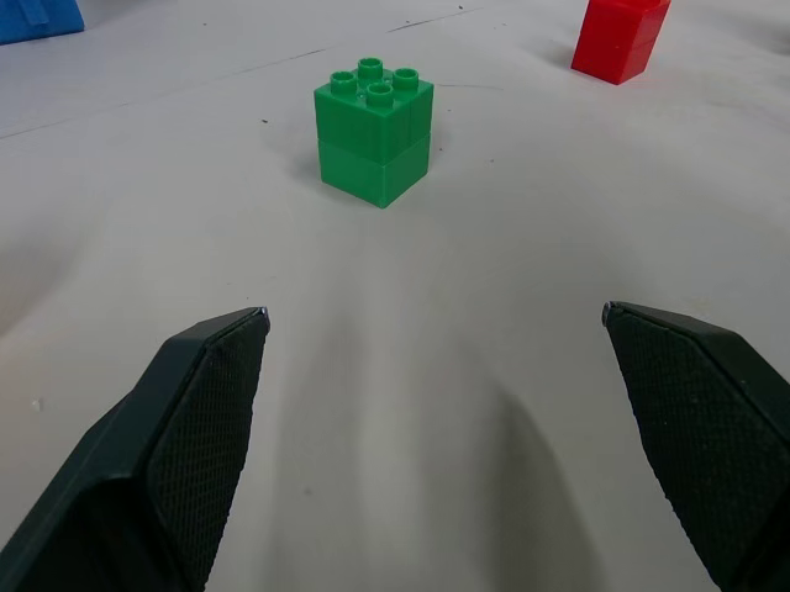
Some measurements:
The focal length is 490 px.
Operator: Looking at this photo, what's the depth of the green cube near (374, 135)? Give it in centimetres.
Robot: about 16.3cm
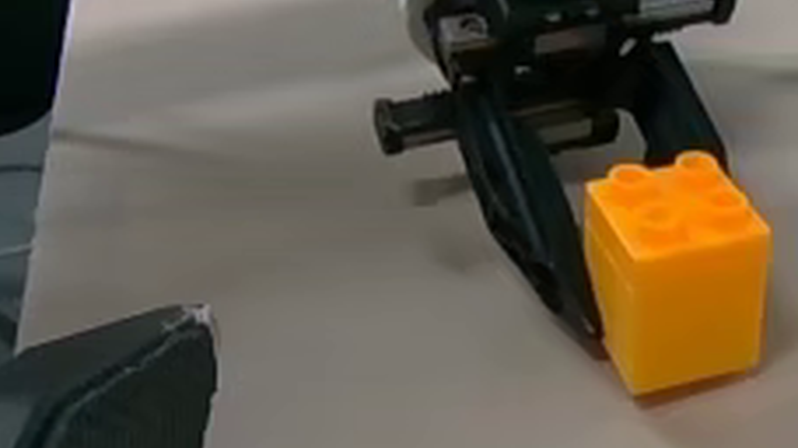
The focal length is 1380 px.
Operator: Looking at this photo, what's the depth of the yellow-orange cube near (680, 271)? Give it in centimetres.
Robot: about 28.6cm
